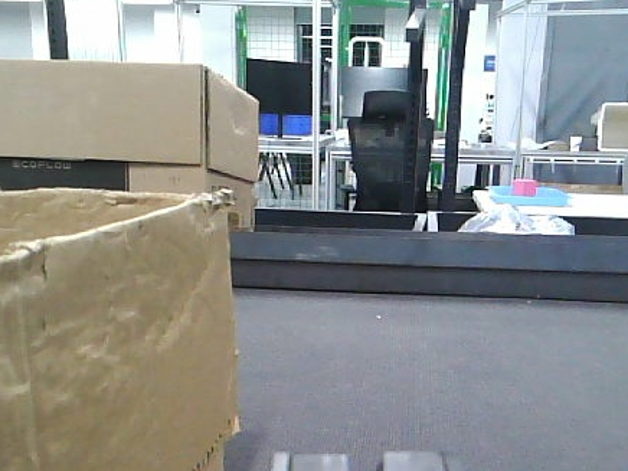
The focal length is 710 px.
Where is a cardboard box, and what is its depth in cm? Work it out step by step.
Location: (65, 111)
Edge pixels: (77, 160), (84, 63)
Apparent span = sqrt((84 - 77)**2 + (160 - 63)**2) = 97 px
Physical span ~ 12.7 cm
Distance from the camera = focal length * physical span / apparent span = 710 * 12.7 / 97 = 93.0 cm
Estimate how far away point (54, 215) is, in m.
0.415
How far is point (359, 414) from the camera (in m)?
0.578
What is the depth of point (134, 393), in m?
0.277
